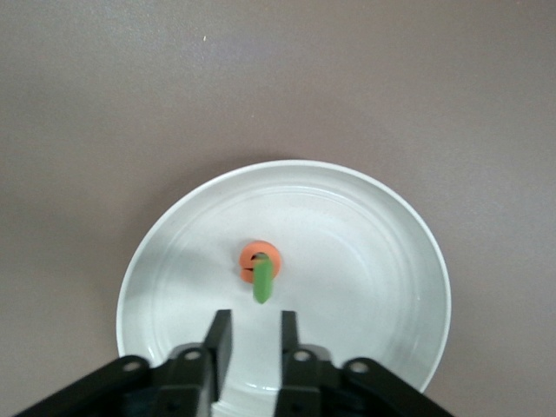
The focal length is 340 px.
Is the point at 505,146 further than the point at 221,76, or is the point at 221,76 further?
the point at 505,146

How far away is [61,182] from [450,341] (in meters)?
0.277

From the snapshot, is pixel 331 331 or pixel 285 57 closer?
pixel 285 57

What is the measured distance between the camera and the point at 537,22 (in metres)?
0.208

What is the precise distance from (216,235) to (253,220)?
0.024 meters

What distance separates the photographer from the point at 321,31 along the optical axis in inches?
7.69

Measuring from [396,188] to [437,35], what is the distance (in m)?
0.096

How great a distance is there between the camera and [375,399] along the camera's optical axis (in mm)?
96

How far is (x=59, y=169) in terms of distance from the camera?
0.193 metres

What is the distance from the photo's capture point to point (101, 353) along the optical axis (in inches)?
8.43

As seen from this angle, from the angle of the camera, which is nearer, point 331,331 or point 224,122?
point 224,122

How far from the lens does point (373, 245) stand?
21.2cm

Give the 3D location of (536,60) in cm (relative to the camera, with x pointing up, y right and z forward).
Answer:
(9.5, 16.3, 21.2)

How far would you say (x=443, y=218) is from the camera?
0.731 feet

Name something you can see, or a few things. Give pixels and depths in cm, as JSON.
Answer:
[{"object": "beige plate", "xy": [390, 261], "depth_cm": 21.4}]

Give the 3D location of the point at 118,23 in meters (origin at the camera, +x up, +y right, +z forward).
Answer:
(0.103, -0.089, 0.184)

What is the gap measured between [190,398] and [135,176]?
0.142m

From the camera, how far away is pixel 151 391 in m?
0.107
